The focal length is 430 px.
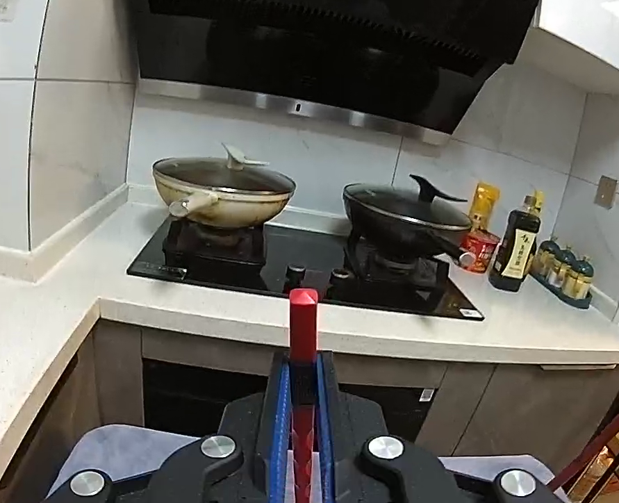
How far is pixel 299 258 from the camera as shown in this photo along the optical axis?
40.20 inches

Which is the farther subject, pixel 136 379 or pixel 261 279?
pixel 261 279

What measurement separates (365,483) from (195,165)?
887mm

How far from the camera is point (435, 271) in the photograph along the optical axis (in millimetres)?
1065

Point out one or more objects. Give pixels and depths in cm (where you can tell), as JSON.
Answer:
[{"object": "red chopstick", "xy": [303, 330]}, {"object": "white counter", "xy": [23, 330], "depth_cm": 53.0}]

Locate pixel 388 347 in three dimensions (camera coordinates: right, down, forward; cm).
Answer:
(14.4, 17.5, 76.2)

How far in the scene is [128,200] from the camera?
1199 millimetres

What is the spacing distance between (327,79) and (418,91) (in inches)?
9.61

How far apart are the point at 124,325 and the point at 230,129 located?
0.68 m

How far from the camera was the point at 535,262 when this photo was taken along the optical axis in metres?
1.30

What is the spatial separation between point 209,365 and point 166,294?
153mm

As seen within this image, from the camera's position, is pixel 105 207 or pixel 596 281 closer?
pixel 105 207

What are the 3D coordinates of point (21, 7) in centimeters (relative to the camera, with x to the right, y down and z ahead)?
(-47.2, -40.3, 49.8)

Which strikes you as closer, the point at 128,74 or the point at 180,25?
the point at 180,25

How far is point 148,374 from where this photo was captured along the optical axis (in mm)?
762

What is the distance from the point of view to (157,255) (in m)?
0.87

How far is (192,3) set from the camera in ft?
2.74

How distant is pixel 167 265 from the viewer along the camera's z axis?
0.84m
